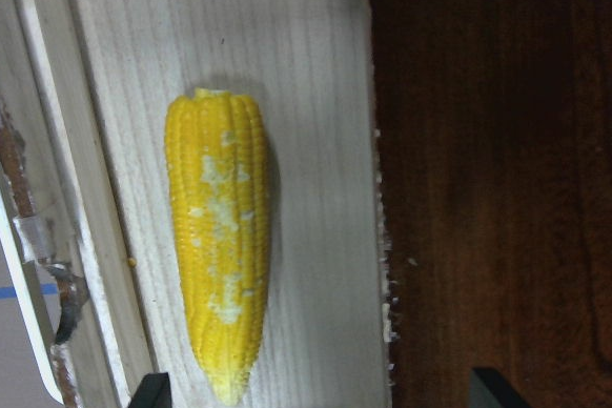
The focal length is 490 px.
**Along the approach direction, how far is the white handle past the fingertips?**
10.7cm

**Should the TCP slide left or right to align with the white handle?**
Left

